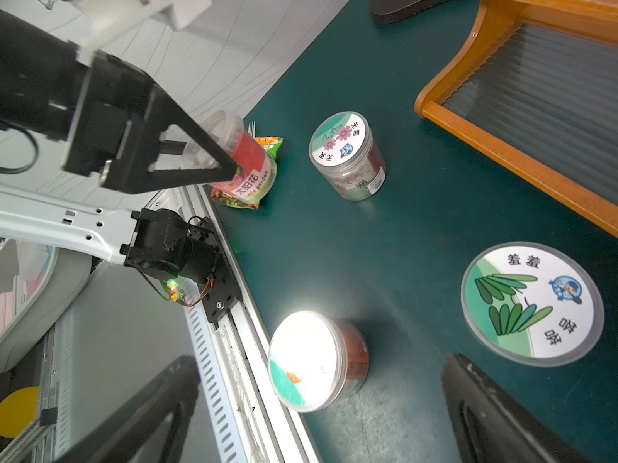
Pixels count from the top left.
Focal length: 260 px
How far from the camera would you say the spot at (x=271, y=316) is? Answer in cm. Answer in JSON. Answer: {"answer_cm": 39.5}
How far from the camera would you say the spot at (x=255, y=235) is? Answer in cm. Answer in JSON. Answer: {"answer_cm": 46.8}
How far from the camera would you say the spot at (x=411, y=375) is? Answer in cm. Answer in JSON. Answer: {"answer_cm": 28.3}
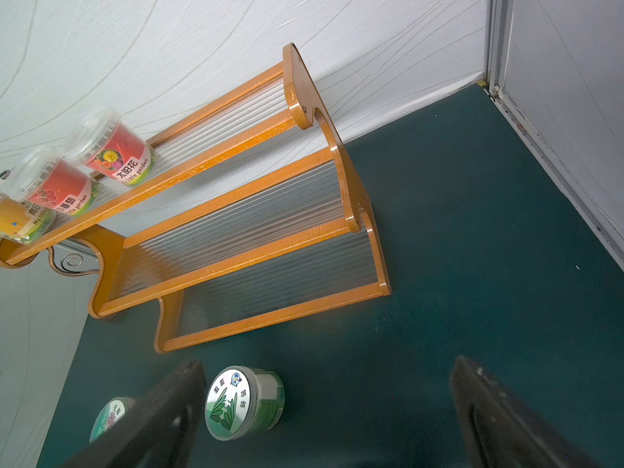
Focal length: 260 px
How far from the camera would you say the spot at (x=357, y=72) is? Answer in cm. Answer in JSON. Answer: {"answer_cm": 52.9}
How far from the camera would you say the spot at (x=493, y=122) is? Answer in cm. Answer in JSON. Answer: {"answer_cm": 48.4}
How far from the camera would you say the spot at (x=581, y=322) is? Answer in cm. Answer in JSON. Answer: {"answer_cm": 31.1}
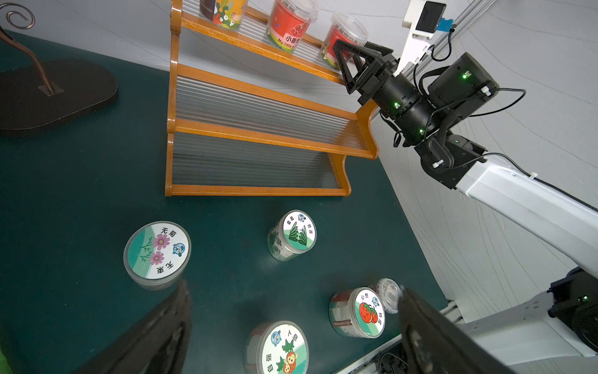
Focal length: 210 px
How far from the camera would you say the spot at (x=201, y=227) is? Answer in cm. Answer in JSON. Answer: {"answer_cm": 42.8}
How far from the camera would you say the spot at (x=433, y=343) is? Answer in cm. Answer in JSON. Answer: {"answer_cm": 7.3}
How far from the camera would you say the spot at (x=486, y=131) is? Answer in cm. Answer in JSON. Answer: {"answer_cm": 62.8}
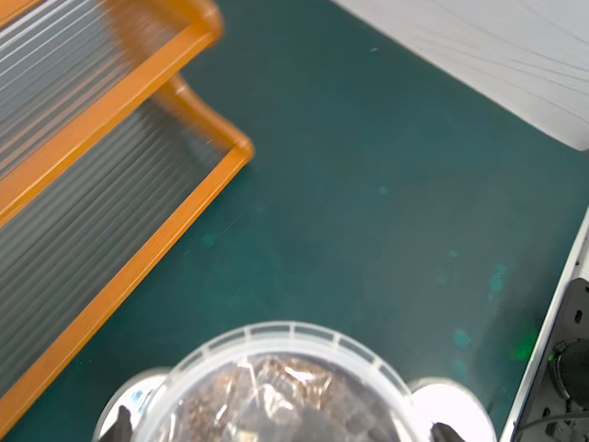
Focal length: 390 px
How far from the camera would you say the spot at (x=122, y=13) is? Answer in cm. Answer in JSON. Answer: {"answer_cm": 31.2}
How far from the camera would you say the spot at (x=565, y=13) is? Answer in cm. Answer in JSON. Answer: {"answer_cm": 46.0}
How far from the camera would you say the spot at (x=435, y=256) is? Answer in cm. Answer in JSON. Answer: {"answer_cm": 44.1}
